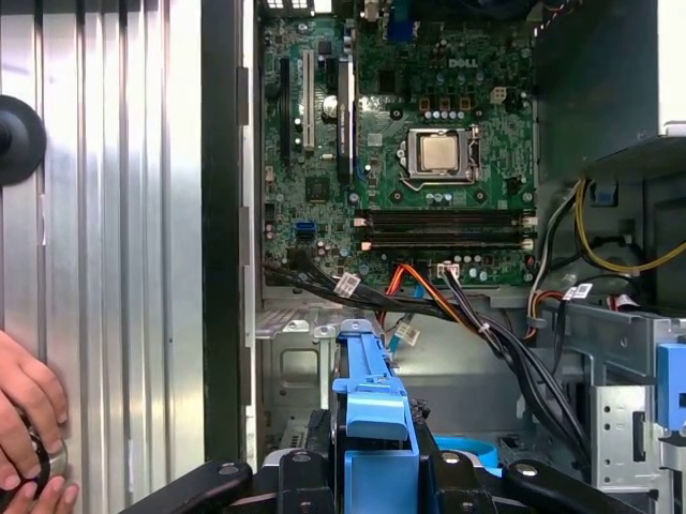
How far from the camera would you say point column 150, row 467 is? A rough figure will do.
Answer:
40 centimetres.
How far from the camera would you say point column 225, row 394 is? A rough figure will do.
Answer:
22 centimetres.
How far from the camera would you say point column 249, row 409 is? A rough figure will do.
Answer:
23 centimetres.
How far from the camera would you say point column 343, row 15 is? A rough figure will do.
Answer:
38 centimetres.
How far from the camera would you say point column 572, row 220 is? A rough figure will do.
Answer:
39 centimetres.
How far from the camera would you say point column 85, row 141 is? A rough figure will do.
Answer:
40 centimetres.
